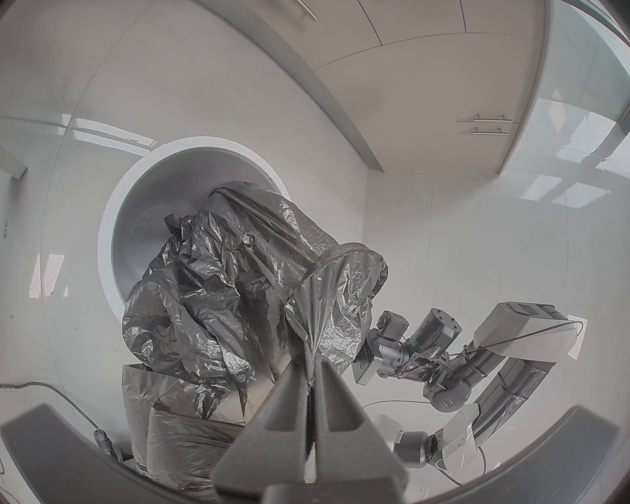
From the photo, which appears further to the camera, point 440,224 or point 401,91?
point 440,224

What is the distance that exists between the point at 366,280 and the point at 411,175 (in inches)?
45.09

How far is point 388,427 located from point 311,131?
162.8 cm

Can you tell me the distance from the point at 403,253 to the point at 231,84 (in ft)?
3.504

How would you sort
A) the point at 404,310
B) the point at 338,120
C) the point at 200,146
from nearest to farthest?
the point at 200,146
the point at 338,120
the point at 404,310

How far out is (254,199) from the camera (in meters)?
0.184

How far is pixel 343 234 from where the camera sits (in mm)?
977

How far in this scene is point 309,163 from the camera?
688 millimetres

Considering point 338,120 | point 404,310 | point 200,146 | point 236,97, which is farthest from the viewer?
point 404,310

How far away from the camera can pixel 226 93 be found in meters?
0.376

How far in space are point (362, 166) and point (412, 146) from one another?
14.26 inches

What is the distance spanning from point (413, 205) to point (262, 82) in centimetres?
94.5

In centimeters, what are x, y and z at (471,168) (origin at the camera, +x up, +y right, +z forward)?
(44.7, 84.1, 82.8)

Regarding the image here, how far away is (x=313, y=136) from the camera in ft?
2.261

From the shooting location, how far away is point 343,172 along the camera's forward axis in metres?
0.921

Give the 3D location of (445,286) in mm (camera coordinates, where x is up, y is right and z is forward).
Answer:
(-175, 681, 897)

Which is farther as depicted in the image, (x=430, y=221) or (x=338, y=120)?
(x=430, y=221)

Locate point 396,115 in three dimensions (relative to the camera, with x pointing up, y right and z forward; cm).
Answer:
(51.8, 31.2, 61.4)

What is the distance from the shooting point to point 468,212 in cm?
85.4

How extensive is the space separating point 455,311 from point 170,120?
1.298 metres

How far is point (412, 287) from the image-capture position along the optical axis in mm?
994

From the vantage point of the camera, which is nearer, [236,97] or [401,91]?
[236,97]

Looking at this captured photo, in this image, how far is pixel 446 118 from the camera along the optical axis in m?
0.551
